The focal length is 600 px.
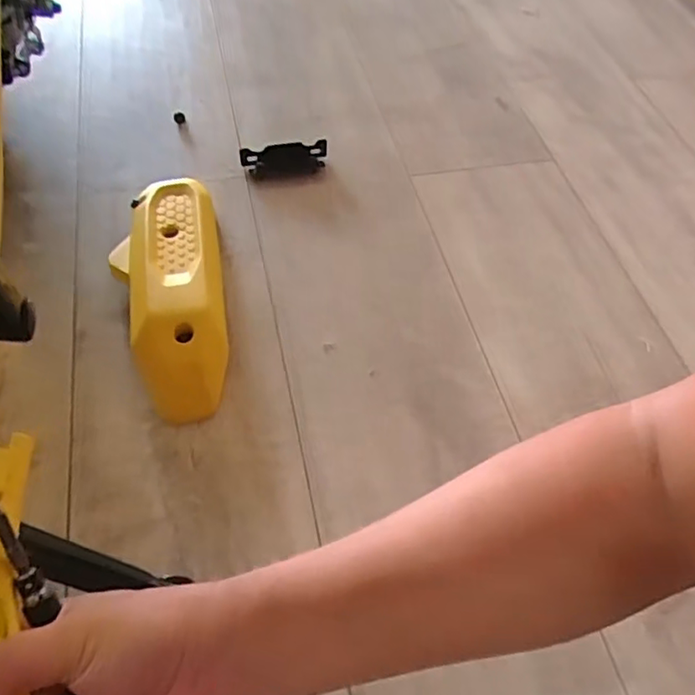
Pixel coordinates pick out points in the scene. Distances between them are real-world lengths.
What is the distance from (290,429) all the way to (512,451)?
274 millimetres

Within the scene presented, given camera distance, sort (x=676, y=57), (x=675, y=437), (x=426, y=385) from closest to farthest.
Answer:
(x=675, y=437), (x=426, y=385), (x=676, y=57)

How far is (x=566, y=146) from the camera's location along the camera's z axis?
0.831 m

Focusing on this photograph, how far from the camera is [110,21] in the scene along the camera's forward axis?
89.1 centimetres

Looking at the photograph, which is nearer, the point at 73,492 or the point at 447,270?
the point at 73,492

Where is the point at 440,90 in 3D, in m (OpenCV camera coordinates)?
(0.128, -0.353, 0.828)

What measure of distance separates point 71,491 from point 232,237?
0.318 metres

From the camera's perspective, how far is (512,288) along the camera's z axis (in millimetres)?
682

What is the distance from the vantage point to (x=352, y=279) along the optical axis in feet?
2.171

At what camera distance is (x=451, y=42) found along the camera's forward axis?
0.936 meters

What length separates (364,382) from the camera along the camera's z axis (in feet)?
1.971

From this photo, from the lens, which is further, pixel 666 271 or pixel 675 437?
pixel 666 271

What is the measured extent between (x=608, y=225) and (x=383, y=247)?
29.7 centimetres

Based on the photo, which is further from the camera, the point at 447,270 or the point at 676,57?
the point at 676,57

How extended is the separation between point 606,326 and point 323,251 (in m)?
0.320

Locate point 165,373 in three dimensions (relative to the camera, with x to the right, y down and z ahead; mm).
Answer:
(-167, 24, 554)

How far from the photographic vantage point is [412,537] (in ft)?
0.974

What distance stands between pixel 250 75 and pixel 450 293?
450 mm

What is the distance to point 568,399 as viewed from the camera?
1.955ft

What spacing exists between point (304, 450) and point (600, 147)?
613 mm

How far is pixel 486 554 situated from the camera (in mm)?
284

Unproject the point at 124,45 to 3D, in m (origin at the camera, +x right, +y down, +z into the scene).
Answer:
(-0.320, -0.433, 0.867)

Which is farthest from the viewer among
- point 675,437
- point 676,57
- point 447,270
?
point 676,57
